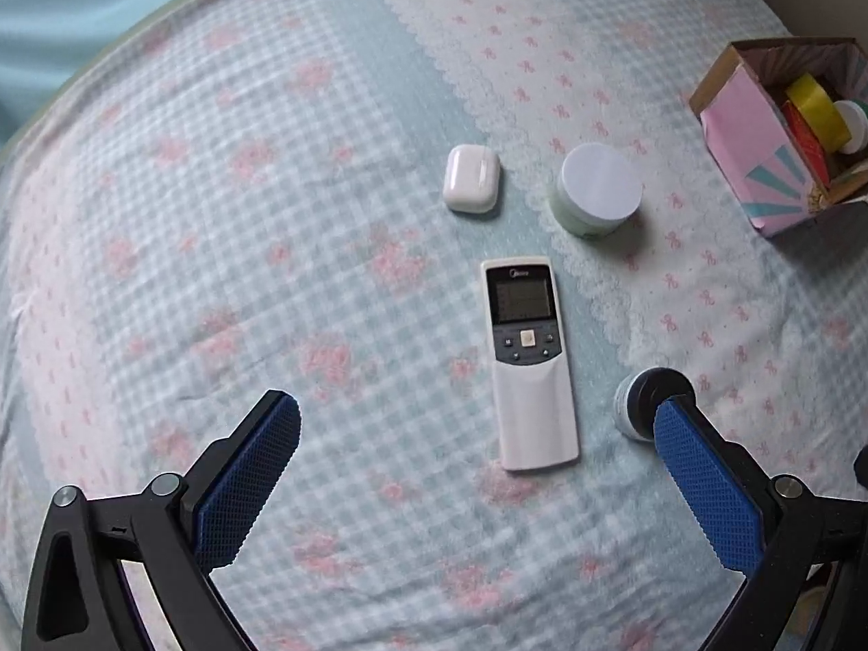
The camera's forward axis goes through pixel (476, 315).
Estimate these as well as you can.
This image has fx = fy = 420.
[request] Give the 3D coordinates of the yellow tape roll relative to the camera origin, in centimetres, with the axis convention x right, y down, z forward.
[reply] 36.4, -20.0, 33.2
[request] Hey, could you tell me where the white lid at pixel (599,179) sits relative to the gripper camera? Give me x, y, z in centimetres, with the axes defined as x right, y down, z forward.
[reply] 9.2, -7.5, 31.4
